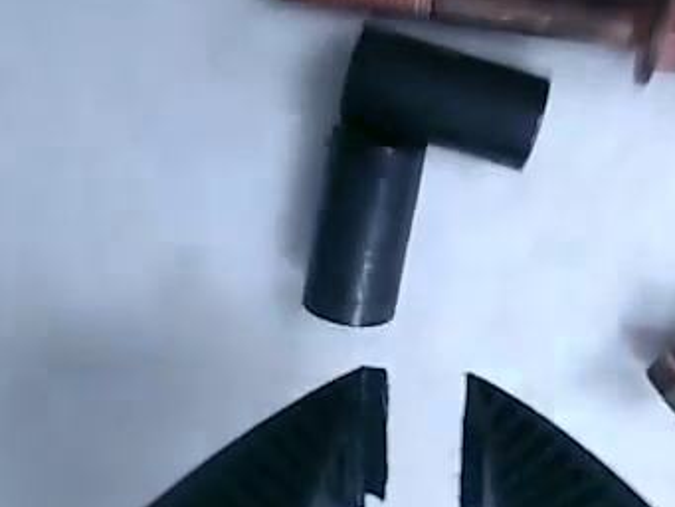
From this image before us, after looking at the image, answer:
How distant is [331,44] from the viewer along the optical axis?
0.530 ft

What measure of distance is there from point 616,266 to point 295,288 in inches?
2.44

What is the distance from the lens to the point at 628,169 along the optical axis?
6.31 inches

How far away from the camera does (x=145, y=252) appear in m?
0.177

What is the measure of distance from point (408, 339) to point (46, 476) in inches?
3.24

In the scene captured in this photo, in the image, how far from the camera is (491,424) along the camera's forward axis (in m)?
0.125

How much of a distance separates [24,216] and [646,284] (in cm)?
11.9

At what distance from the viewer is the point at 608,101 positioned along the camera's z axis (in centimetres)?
15.8

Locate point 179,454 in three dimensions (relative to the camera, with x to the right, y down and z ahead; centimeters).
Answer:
(-3.2, 4.2, 18.9)

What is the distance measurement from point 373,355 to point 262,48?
0.062 metres

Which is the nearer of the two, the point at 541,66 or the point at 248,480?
the point at 248,480

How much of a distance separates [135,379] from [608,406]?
0.312ft

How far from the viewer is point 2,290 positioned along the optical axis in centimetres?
18.3

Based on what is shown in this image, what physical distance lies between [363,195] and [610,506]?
2.98 inches

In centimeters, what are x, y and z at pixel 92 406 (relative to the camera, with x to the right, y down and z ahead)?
(-4.9, 3.1, 18.8)

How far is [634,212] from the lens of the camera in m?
0.162

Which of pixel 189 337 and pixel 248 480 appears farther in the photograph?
pixel 189 337

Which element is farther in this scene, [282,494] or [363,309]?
[363,309]

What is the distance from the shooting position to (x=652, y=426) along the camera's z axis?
0.568 ft

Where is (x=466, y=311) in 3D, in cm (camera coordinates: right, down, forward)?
(2.5, 1.1, 17.2)

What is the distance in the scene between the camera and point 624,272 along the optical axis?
165mm
